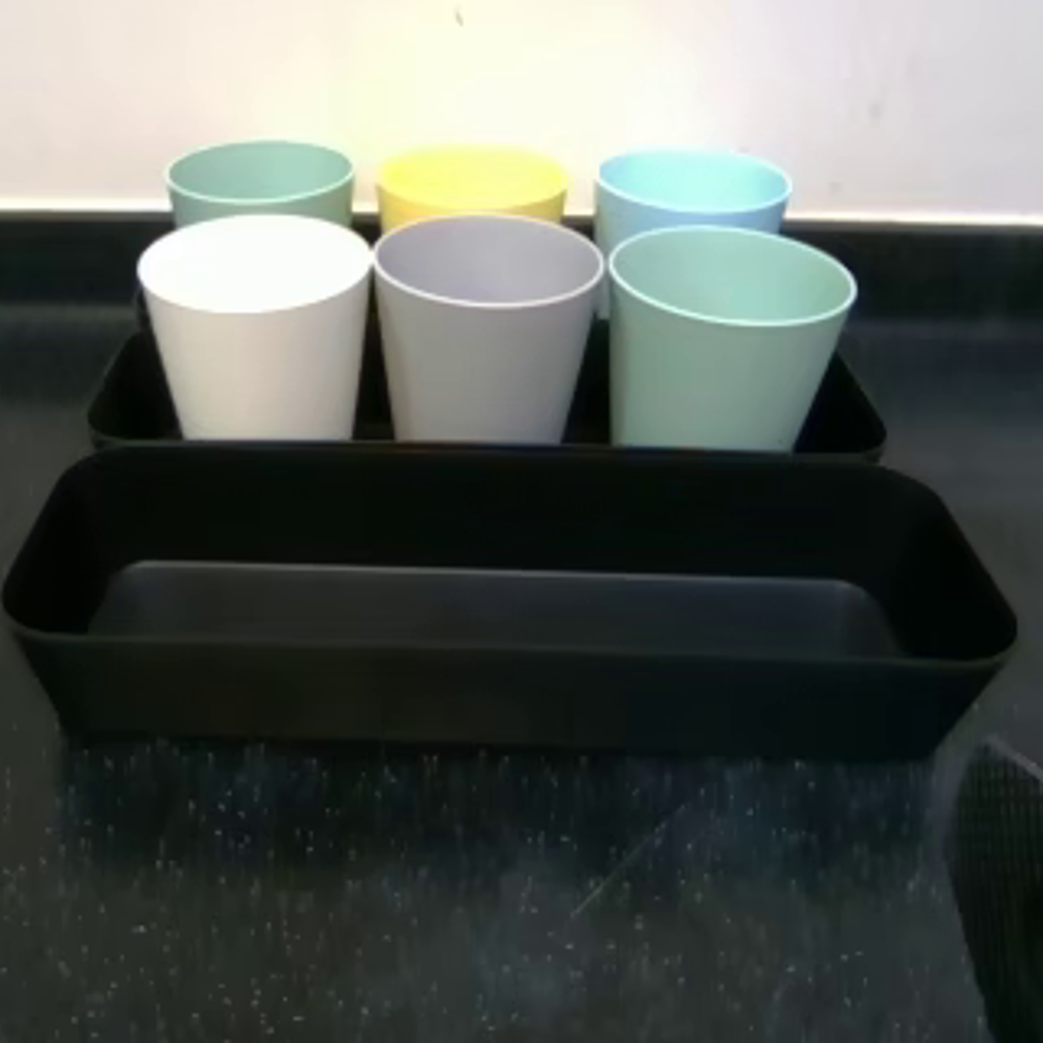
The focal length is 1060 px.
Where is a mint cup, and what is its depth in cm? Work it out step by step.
Pixel: (761, 327)
Endpoints: (614, 333), (835, 343)
Apparent span = √((835 − 614)² + (343 − 333)²) = 221 px
True span ≈ 6.5 cm
Distance from the camera = focal length × true span / apparent span = 1060 × 6.5 / 221 = 31.2 cm
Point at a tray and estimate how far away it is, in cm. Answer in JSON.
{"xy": [298, 591], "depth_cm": 34.0}
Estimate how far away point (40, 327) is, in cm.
47.8
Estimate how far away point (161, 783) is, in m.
0.275
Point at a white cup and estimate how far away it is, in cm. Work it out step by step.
Pixel: (255, 278)
Endpoints: (154, 327), (363, 327)
Apparent span = 363 − 154 = 209 px
True span ≈ 6.7 cm
Distance from the camera = focal length × true span / apparent span = 1060 × 6.7 / 209 = 34.0 cm
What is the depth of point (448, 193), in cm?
42.1
